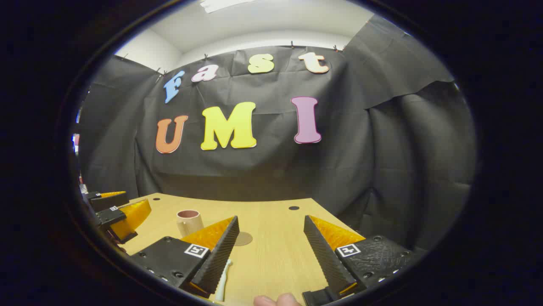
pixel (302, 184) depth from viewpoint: 78.2cm.
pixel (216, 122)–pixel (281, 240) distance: 80.9cm.
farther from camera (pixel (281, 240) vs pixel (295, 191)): Pixel (295, 191).
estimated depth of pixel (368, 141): 70.4cm.
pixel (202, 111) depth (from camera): 81.4cm.
